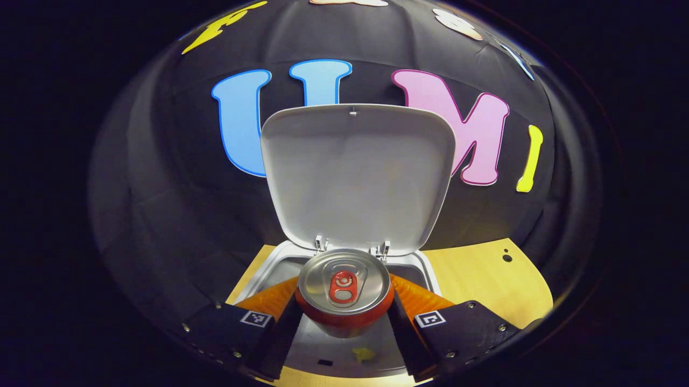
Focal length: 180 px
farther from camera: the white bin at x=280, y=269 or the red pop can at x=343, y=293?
The white bin lies farther out.
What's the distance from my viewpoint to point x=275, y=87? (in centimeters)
That's 27.4 cm.
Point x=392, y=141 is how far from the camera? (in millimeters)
About 139 mm from the camera.
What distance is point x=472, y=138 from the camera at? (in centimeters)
The depth is 31.4 cm.
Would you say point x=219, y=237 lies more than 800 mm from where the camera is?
No
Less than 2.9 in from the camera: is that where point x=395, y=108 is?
No
